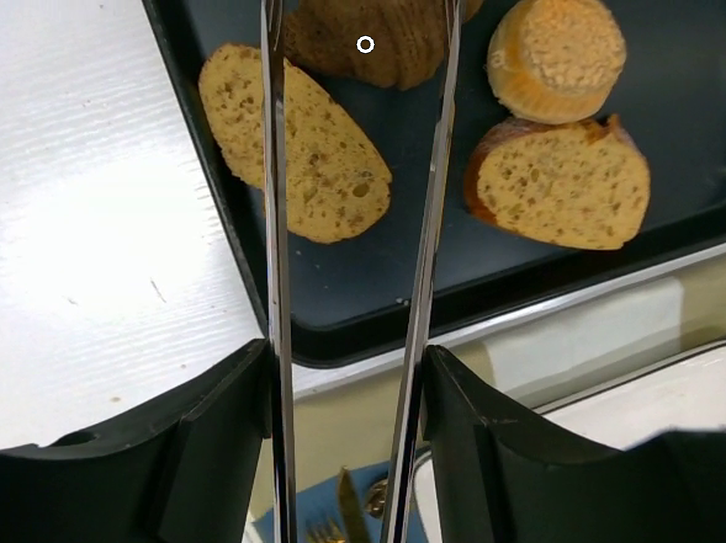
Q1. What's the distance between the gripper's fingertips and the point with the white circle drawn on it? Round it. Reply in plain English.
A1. From the end effector fingertips to the point with the white circle drawn on it it is 15 centimeters.

